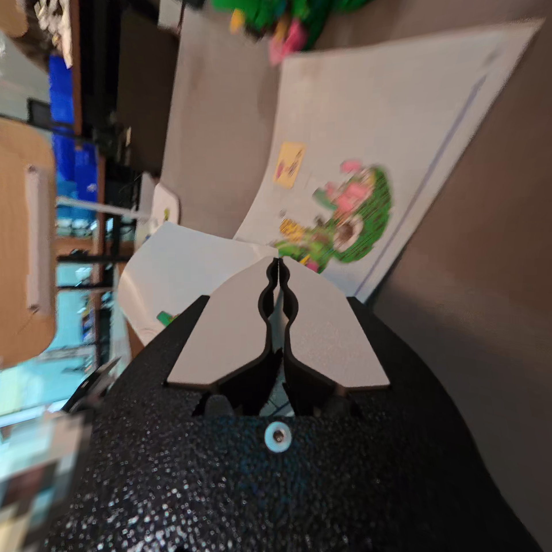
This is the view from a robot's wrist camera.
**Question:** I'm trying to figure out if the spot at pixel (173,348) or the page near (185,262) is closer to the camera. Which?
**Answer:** The spot at pixel (173,348).

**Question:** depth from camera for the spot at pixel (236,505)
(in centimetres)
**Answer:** 4.1 centimeters.

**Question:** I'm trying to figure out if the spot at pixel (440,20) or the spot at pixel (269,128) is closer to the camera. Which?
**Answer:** The spot at pixel (440,20).

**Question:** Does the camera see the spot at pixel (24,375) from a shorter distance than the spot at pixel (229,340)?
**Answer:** No.

